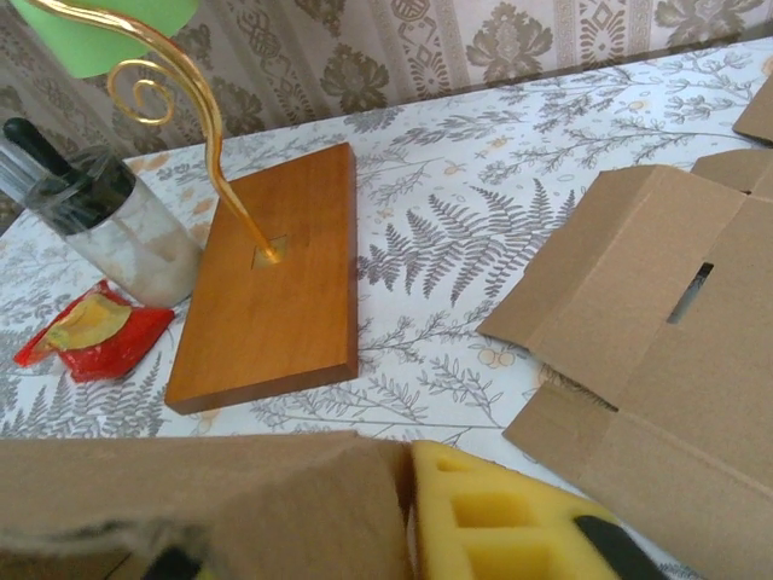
Question: Seen in the photo, is the red packet positioned left or right of the box near (643, 301)?
Answer: left

Question: moving the gripper 10 inches forward: do the fingertips end up past the red packet? Answer yes or no.
Answer: yes

